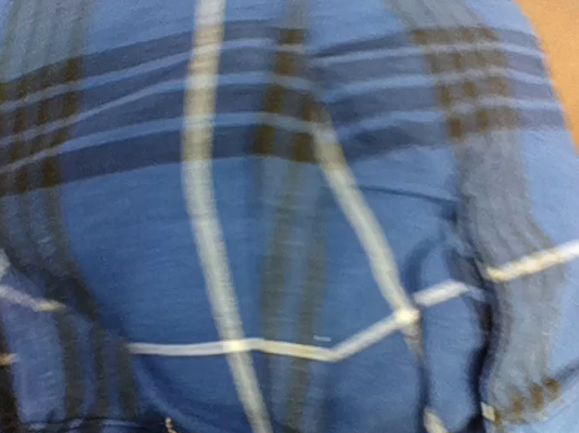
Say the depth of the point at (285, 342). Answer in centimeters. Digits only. 9.5
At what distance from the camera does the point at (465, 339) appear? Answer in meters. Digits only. 0.103
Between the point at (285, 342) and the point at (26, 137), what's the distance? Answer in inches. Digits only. 3.4
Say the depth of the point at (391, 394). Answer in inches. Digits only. 3.8
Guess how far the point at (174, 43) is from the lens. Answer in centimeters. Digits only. 10.5
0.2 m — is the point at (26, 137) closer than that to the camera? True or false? True.
